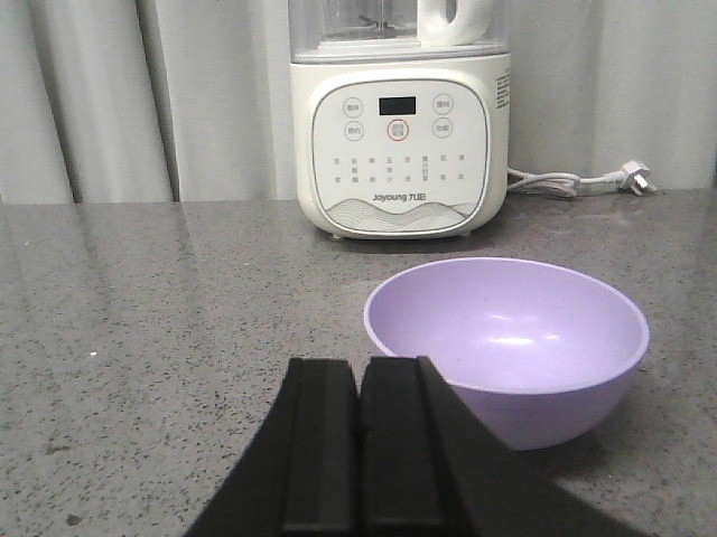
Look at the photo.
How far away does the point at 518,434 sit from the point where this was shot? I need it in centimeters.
About 23.4cm from the camera.
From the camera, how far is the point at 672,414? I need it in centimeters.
Around 28.6cm.
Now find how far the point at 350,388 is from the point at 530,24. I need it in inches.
Roughly 23.5in.
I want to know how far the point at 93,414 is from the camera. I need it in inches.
12.3in, roughly.
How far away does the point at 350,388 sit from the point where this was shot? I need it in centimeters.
It's roughly 9.8cm from the lens.
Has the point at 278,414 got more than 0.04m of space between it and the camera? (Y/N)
Y.
